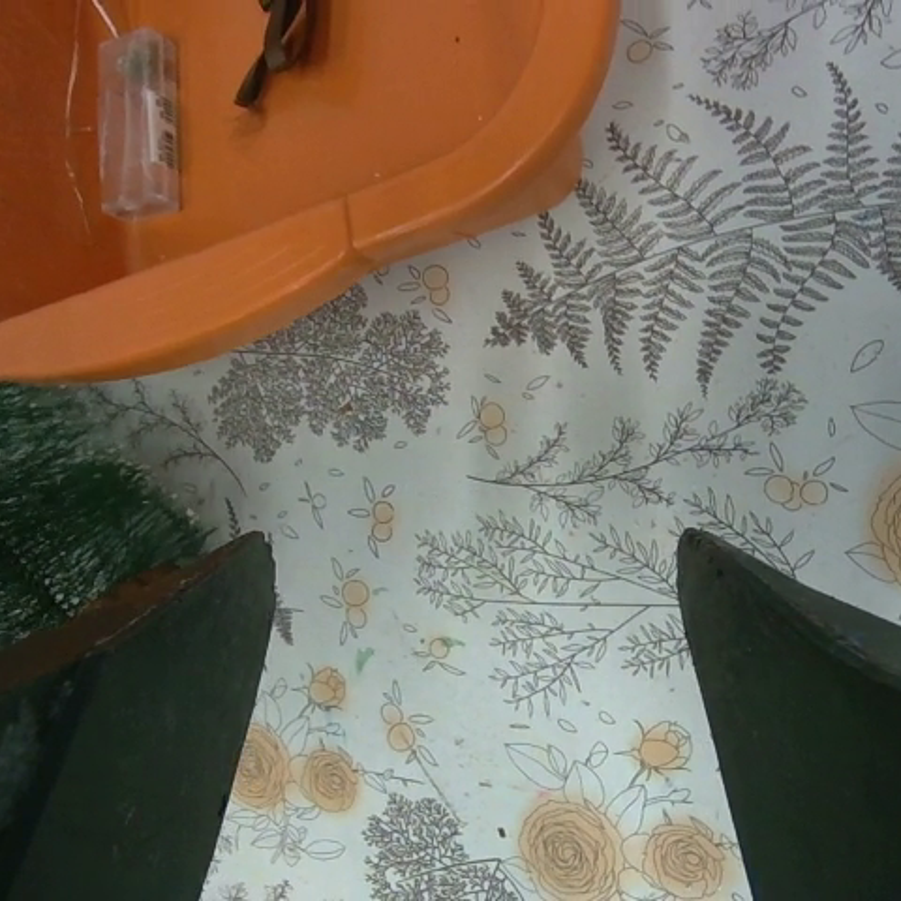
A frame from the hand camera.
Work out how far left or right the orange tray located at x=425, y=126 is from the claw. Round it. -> From here, 2 cm left.
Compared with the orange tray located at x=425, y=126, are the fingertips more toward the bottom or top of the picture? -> The fingertips are nearer the bottom of the picture than the orange tray located at x=425, y=126.
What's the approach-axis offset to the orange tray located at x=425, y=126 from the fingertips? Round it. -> I'd say 20 cm.
